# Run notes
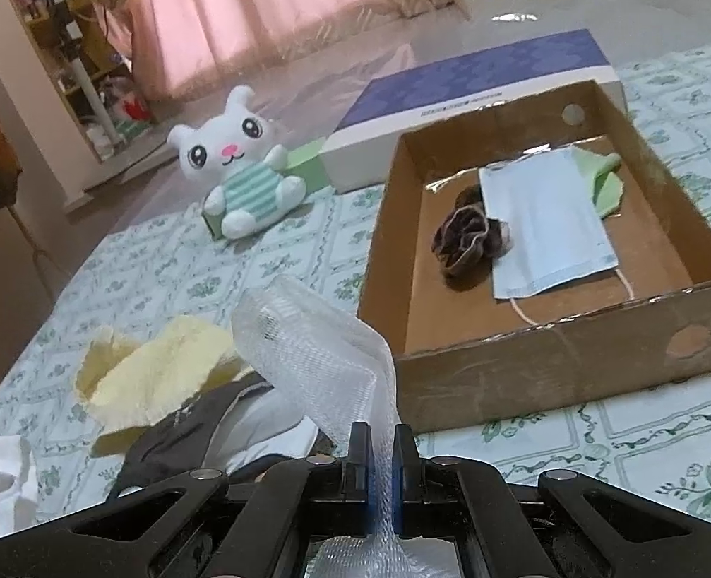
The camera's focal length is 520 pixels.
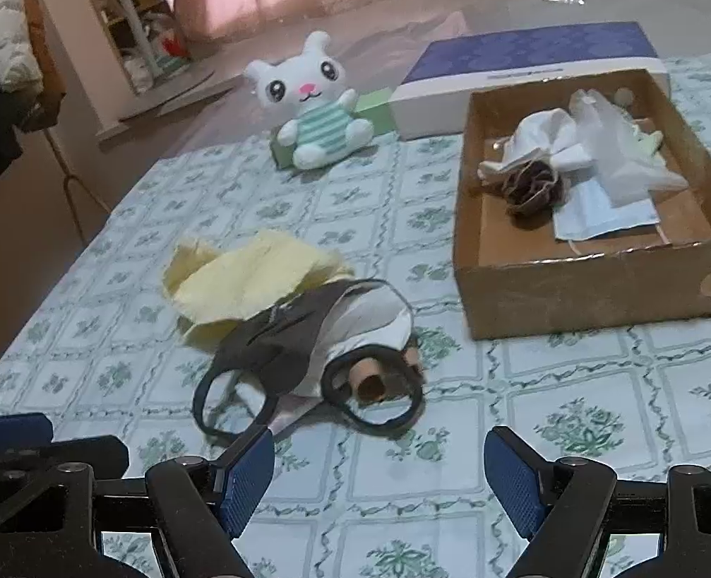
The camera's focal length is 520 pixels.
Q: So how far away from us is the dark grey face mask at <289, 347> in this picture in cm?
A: 33.4 cm
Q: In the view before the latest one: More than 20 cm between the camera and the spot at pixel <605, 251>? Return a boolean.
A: true
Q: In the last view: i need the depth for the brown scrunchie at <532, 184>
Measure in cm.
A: 44.2 cm
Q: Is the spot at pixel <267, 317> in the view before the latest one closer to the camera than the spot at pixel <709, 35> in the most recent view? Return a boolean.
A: true
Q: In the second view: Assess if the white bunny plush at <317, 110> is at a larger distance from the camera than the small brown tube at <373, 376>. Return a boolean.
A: true
